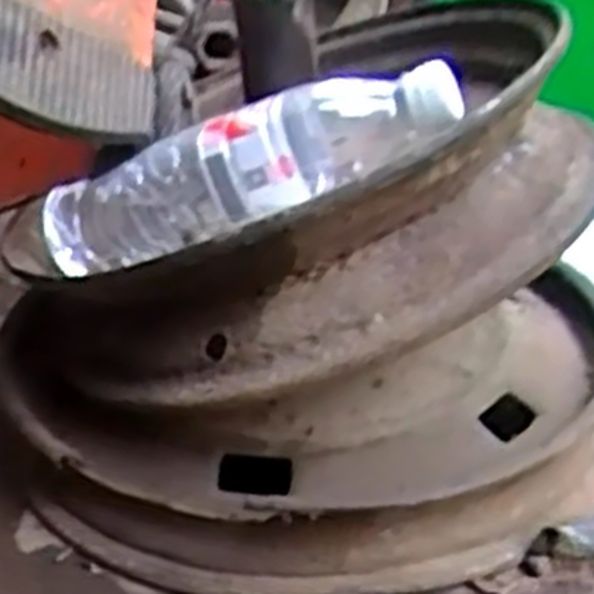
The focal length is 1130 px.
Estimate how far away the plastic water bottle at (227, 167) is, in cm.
58.1
